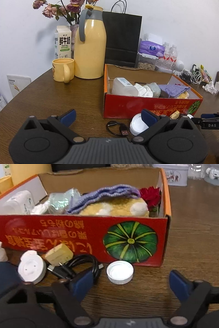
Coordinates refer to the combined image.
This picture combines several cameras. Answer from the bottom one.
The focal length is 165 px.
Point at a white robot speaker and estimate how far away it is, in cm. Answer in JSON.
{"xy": [218, 165], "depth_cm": 45.8}
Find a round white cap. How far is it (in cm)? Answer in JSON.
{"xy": [31, 269], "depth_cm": 17.6}
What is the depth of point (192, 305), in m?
0.066
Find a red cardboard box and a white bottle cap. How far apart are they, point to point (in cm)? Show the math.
Red cardboard box: pixel (78, 233), depth: about 17.9 cm
White bottle cap: pixel (120, 272), depth: about 18.1 cm
Difference across the image: about 6.4 cm
Depth difference = 18.1 - 17.9 = 0.2 cm
Distance = sqrt(difference across the image^2 + depth difference^2) = sqrt(6.4^2 + 0.2^2) = 6.4 cm
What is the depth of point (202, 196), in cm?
39.6
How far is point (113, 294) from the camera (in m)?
0.168
